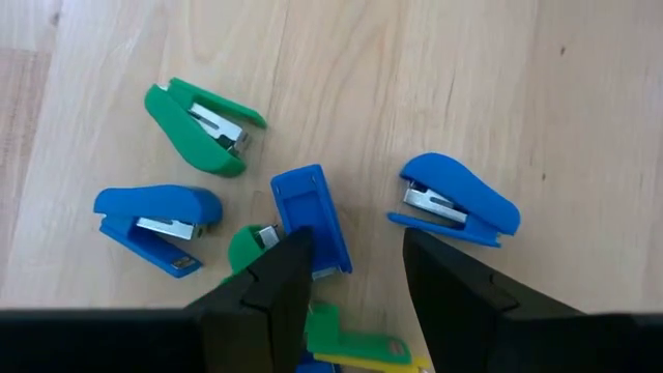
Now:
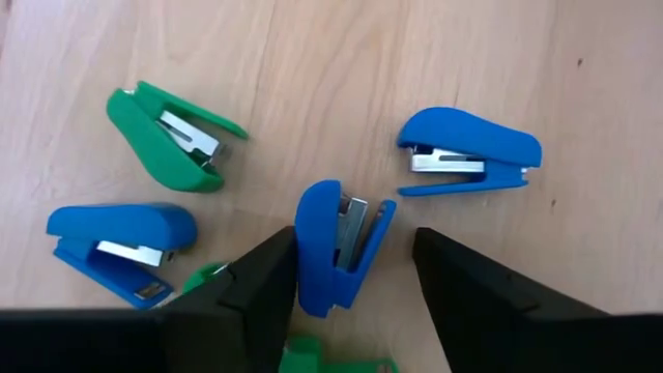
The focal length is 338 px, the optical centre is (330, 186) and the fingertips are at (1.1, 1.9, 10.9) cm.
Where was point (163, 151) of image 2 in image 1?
[193, 138]
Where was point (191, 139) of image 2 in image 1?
[217, 127]
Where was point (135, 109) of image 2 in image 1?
[169, 101]
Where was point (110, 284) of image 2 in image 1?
[148, 256]
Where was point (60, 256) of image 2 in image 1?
[105, 232]
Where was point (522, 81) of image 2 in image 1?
[510, 73]
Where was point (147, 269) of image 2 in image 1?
[179, 246]
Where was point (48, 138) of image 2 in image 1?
[90, 131]
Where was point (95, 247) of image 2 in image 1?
[135, 223]
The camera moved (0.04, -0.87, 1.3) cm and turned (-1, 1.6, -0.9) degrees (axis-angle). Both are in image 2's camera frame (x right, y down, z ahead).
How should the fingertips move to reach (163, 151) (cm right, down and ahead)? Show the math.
In image 1: (193, 138)
Lens distortion: small
Corrected for the turn = (193, 138) rotated by (1, -1.6, 0.9) degrees = (182, 129)
Shift in y = 129 - 151 = -22 px
Pixels from centre = 129 - 186 = -57 px
Depth = (focal length · move down - pixels from centre · move ahead) / shift = (338 · (-0.87) - (-57) · 1.3) / (-22) = (-294.06 - (-74.1)) / (-22) = -219.96 / (-22) = 10.0 cm
Right of the camera = (x - centre x) · depth / focal length = (163 - 330) · 10.0 / 338 = -4.9 cm
Down from the camera = (y - centre y) · depth / focal length = (151 - 186) · 10.0 / 338 = -1.0 cm
Offset = (right, down, depth) - fingertips = (-4.9, -1.0, 10.0) - (1.1, 1.9, 10.9) = (-6.0, -2.9, -0.9) cm
Between the fingers? no
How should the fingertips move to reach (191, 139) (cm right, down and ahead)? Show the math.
In image 1: (217, 127)
Lens distortion: small
Corrected for the turn = (217, 127) rotated by (1, -1.6, 0.9) degrees = (207, 118)
Shift in y = 118 - 139 = -21 px
Pixels from centre = 118 - 186 = -68 px
Depth = (focal length · move down - pixels from centre · move ahead) / shift = (338 · (-0.87) - (-68) · 1.3) / (-21) = (-294.06 - (-88.4)) / (-21) = -205.66 / (-21) = 9.8 cm
Right of the camera = (x - centre x) · depth / focal length = (191 - 330) · 9.8 / 338 = -4.0 cm
Down from the camera = (y - centre y) · depth / focal length = (139 - 186) · 9.8 / 338 = -1.4 cm
Offset = (right, down, depth) - fingertips = (-4.0, -1.4, 9.8) - (1.1, 1.9, 10.9) = (-5.1, -3.3, -1.1) cm
Between the fingers? no
